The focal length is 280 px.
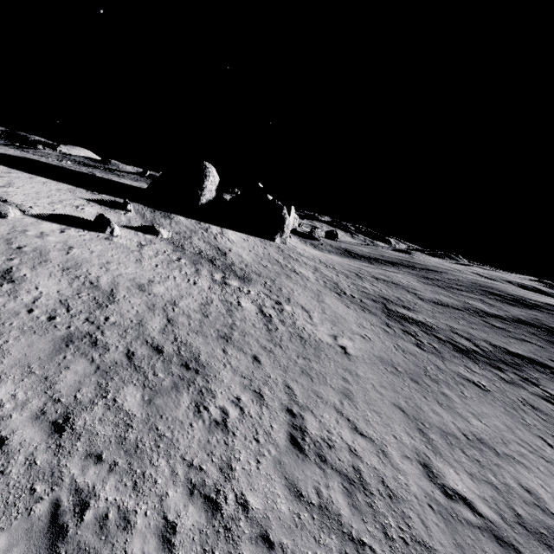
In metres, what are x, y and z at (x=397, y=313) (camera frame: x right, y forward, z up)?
(11.40, 26.14, -3.47)

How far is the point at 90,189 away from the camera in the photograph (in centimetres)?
2734

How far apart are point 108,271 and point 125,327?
17.7 ft

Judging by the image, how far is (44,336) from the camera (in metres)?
9.13

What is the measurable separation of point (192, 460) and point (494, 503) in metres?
9.25

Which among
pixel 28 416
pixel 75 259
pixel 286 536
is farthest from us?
pixel 75 259

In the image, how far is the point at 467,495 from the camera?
27.9 ft

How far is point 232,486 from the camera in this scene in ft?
21.9

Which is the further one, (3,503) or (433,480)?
(433,480)

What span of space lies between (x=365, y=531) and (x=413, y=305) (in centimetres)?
2710

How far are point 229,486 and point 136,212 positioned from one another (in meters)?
26.0

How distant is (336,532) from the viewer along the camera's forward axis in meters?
6.41

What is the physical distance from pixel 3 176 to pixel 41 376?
71.4 ft

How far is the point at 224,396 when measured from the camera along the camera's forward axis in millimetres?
9430

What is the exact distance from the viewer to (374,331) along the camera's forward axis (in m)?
20.3

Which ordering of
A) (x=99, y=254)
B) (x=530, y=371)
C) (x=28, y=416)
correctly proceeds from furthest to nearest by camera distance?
1. (x=530, y=371)
2. (x=99, y=254)
3. (x=28, y=416)

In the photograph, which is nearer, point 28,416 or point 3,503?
point 3,503

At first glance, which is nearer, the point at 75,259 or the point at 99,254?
the point at 75,259

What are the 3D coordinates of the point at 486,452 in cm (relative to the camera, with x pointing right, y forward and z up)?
(811, 1074, -680)

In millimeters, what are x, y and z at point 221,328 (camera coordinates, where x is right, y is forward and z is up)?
(-2784, 13812, -2568)

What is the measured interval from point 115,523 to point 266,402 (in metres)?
5.30

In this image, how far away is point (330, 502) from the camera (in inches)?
278

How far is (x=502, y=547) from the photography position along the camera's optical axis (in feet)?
23.7
